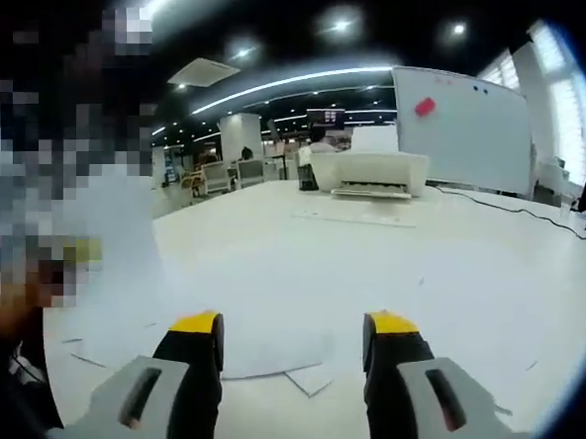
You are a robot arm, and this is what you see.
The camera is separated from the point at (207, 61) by 215 cm.
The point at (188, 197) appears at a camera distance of 417 cm.
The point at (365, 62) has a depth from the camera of 287 cm.
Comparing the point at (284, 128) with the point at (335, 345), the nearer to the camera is the point at (335, 345).
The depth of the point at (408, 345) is 7 cm.
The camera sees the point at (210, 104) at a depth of 426 cm.
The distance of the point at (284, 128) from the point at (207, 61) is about 325 cm.
